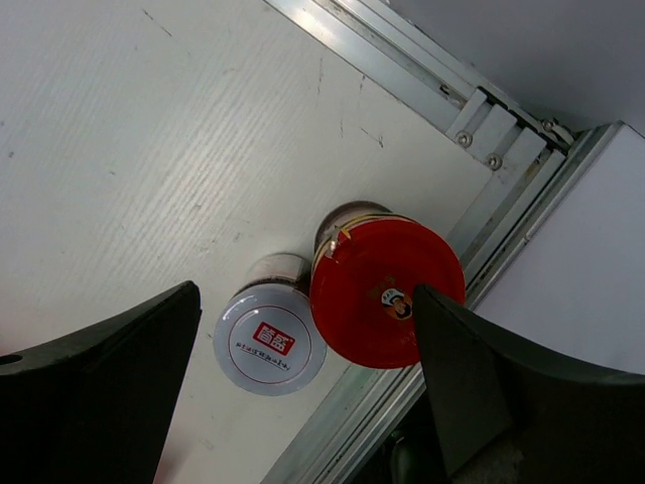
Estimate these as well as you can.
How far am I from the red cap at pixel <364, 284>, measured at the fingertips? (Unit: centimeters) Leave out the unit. 2.6
